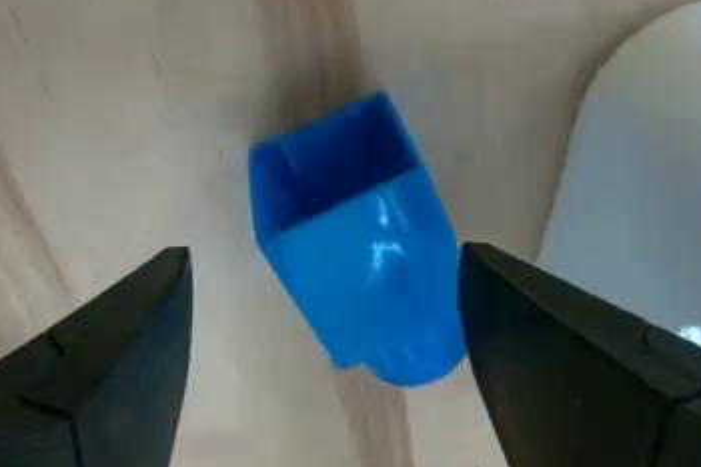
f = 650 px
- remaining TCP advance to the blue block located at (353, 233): 0.8 cm.
